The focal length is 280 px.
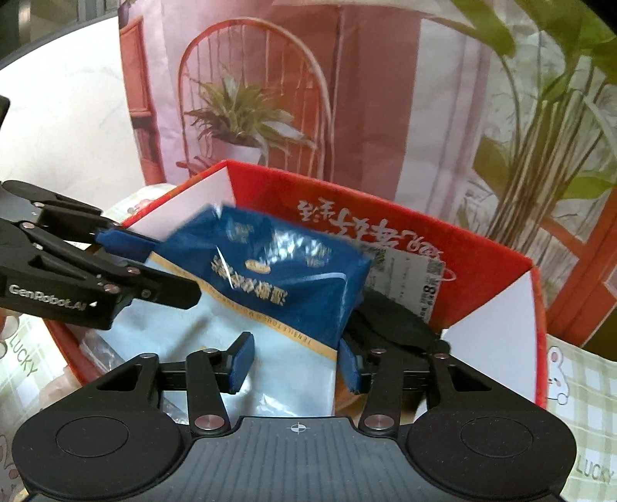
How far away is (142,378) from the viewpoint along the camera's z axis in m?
0.07

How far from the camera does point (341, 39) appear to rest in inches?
11.57

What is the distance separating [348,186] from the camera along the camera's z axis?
438 millimetres

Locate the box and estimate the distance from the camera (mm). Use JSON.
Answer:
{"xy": [482, 247], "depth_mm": 188}

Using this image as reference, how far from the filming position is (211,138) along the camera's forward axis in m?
0.57

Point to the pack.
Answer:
(278, 270)

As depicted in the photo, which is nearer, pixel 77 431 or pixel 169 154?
pixel 77 431

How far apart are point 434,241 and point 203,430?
0.697 ft

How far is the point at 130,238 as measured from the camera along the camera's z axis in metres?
0.18

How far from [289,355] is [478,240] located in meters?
0.17

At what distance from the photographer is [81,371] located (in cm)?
11.1

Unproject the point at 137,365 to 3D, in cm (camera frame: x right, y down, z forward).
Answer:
(-5.0, 3.1, 7.8)

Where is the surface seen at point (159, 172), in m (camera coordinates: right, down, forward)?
(-0.422, -0.303, 0.802)

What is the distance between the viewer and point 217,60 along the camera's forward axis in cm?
43.1

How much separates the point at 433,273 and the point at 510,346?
96 millimetres

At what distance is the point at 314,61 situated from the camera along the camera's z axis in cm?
33.8

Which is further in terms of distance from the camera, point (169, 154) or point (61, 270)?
point (169, 154)

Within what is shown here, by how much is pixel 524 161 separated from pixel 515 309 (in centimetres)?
20.5
